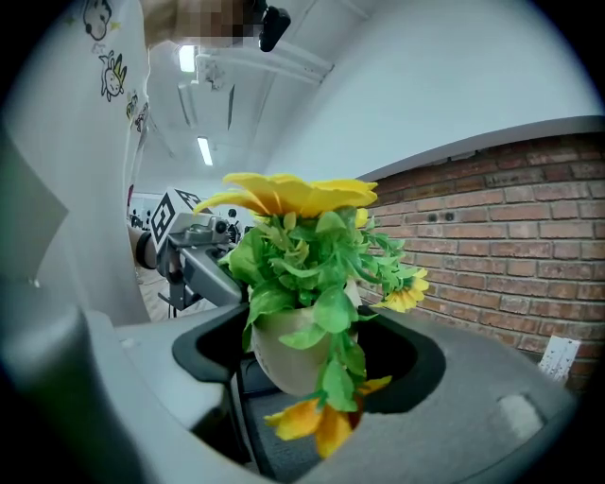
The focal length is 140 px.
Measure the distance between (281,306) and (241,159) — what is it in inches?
158.89

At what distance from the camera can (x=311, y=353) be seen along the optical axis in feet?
0.206

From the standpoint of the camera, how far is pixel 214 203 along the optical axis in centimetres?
6.6

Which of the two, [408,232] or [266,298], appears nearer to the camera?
[266,298]

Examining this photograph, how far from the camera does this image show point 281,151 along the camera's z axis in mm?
2108

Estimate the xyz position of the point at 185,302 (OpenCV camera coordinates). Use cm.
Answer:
(-15.6, 8.5, 14.9)

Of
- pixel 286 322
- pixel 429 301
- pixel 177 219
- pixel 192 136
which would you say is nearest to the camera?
pixel 286 322

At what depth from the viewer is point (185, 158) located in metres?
2.670

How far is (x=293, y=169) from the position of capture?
1521 millimetres

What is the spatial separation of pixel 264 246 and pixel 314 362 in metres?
0.071

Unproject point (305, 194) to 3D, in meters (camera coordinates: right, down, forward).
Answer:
(0.001, -0.021, 0.067)

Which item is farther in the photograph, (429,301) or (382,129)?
(382,129)

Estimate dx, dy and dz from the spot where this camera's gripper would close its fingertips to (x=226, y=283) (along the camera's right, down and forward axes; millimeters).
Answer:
(-57, -15, 1)

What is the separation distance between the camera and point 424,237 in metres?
0.484

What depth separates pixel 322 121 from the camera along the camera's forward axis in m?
0.999

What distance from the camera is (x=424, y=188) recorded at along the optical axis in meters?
0.481

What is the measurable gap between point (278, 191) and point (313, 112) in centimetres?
165.7

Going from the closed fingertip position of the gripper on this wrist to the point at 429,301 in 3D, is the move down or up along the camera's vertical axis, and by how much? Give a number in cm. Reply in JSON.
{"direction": "down", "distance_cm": 19.9}

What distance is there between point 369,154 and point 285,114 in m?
2.089

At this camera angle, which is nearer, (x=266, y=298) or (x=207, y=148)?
(x=266, y=298)

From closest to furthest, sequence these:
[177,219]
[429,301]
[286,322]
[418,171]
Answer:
1. [286,322]
2. [177,219]
3. [429,301]
4. [418,171]

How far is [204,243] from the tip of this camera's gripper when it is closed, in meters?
0.143

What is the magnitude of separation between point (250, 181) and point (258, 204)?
0.012 meters

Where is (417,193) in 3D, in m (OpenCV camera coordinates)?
(0.499, -0.196, 0.514)

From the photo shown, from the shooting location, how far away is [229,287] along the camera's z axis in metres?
0.104

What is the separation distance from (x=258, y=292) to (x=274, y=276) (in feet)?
0.042

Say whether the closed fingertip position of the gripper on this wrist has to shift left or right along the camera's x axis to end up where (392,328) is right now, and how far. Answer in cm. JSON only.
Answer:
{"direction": "right", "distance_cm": 4.5}
